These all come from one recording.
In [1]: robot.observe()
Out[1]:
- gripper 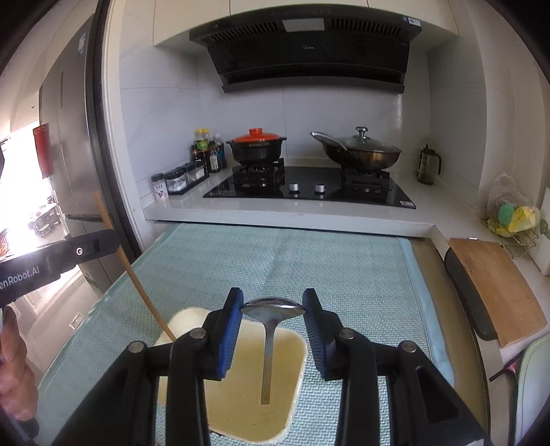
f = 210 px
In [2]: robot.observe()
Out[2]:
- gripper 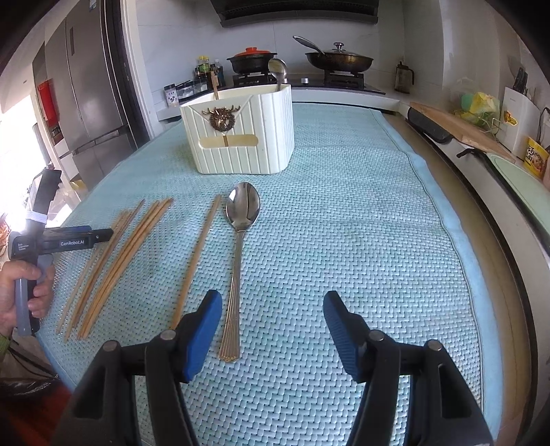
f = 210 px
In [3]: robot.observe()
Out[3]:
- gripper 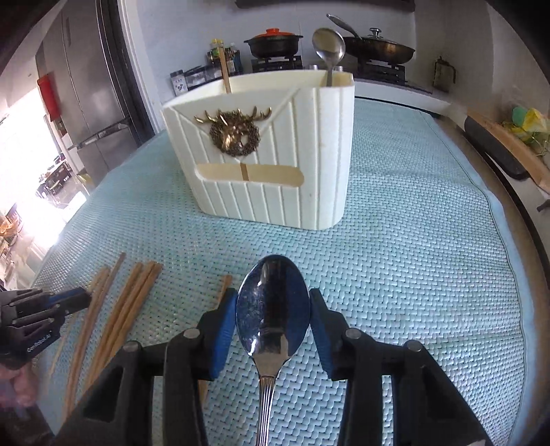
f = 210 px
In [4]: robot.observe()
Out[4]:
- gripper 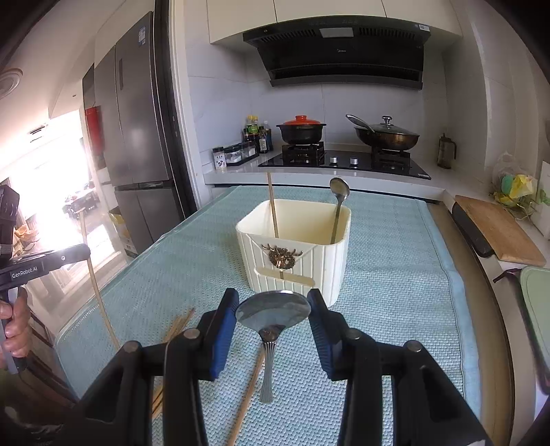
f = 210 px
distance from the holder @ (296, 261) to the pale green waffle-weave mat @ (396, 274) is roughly 21.5 cm
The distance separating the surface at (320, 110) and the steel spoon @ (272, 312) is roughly 129.3 cm.
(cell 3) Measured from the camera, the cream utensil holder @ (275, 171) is 15.1 cm away.
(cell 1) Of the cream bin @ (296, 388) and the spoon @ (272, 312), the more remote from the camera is the cream bin.
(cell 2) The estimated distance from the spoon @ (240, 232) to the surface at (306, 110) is 54.6 cm.
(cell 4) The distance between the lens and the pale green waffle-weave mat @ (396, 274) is 34.4 cm.
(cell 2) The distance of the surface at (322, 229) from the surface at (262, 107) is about 17.1 cm.
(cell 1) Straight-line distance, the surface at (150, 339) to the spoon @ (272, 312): 34.6 cm.
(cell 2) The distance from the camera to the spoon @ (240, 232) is 22.9 cm.
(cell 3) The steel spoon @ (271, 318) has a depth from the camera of 10.2 cm.
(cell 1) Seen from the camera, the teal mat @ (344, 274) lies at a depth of 44.6 cm.
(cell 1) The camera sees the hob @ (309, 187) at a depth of 74.2 cm.
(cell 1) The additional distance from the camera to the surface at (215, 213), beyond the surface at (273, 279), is 19.6 cm.
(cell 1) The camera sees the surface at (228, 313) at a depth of 9.4 cm.
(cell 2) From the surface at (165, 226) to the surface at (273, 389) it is 22.8 cm.
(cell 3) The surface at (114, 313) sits 15.3 cm from the camera.
